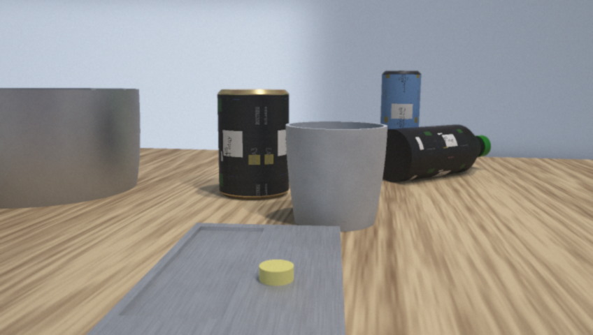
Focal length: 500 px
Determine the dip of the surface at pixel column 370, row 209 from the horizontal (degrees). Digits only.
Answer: 81
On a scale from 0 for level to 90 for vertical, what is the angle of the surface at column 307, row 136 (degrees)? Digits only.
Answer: 89
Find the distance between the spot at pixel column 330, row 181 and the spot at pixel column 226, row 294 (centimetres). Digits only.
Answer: 14.8
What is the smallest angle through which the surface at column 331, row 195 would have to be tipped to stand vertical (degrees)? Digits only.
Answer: 7
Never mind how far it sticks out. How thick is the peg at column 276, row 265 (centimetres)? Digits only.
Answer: 1.9
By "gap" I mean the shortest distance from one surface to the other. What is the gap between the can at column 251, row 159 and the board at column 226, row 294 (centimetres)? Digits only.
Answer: 11.0
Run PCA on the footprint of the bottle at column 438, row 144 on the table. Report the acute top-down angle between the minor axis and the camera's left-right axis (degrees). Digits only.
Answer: 55
